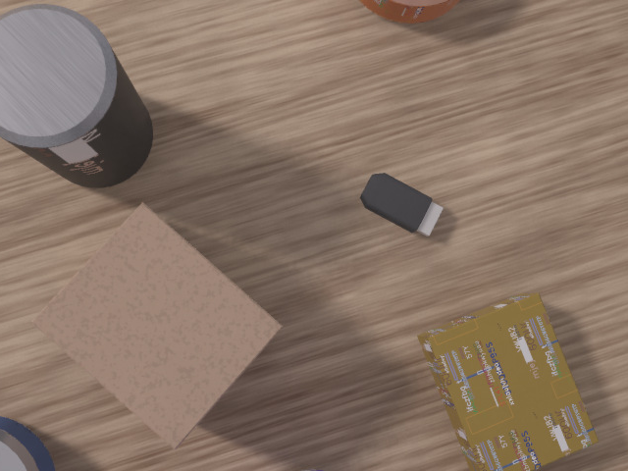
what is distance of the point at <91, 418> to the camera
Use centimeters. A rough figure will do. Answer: 42 cm
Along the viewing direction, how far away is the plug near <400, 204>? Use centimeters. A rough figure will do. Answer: 44 cm
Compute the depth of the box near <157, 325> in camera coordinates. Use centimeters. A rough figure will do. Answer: 35 cm
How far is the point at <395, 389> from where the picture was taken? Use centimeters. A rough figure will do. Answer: 44 cm
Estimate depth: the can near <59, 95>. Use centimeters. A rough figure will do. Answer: 32 cm
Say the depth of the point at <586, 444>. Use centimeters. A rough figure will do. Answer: 42 cm
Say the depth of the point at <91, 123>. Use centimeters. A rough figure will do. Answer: 32 cm
